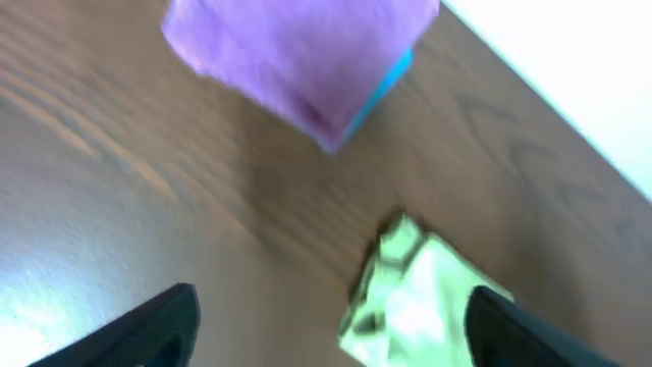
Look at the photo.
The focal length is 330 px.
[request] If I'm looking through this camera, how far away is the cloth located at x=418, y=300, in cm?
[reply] 27.9
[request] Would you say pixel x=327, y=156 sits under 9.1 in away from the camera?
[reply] No
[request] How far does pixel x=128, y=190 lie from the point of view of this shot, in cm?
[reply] 23.5
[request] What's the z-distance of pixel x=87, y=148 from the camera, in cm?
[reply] 22.7
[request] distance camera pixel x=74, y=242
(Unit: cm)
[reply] 21.9
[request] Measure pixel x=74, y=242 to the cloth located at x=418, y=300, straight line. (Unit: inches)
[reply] 10.2
